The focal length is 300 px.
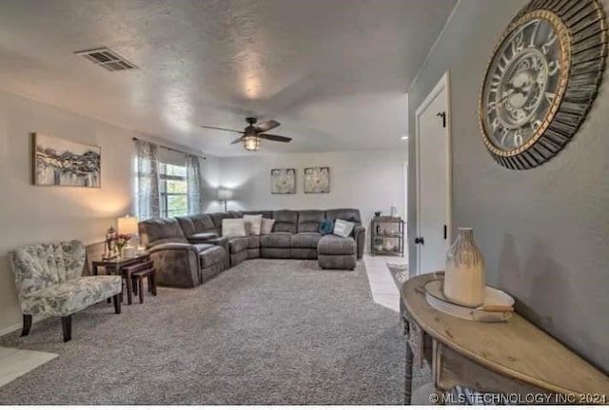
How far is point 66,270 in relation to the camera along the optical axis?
3.33 metres

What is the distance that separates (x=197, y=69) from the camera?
2529 millimetres

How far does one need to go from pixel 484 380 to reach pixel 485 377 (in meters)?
0.01

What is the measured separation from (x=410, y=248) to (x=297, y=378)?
174 centimetres

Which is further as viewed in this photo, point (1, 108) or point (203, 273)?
point (203, 273)

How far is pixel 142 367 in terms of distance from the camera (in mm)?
2242

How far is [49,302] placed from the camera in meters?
2.74

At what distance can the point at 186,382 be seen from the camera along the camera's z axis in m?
2.05

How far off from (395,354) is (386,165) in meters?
5.29

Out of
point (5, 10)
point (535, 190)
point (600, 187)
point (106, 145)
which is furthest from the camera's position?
point (106, 145)

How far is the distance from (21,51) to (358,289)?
4172mm

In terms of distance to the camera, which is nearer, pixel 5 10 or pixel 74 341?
pixel 5 10

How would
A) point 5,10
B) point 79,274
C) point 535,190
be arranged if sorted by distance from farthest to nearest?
point 79,274, point 5,10, point 535,190

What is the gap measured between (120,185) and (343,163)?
4697 mm

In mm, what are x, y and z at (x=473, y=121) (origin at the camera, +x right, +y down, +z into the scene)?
(846, -420, 1502)

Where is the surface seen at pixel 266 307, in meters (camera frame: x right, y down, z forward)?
(-0.44, 1.20, 3.51)

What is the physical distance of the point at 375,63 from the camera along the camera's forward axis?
2439mm

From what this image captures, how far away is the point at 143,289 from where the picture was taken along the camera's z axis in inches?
161

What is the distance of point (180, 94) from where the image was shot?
10.3 feet

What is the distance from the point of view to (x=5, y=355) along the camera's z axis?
8.21ft

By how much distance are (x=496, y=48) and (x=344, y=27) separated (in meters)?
0.99

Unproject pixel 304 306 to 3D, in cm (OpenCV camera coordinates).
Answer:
(1, 120, 353)

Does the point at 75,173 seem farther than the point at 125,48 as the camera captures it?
Yes
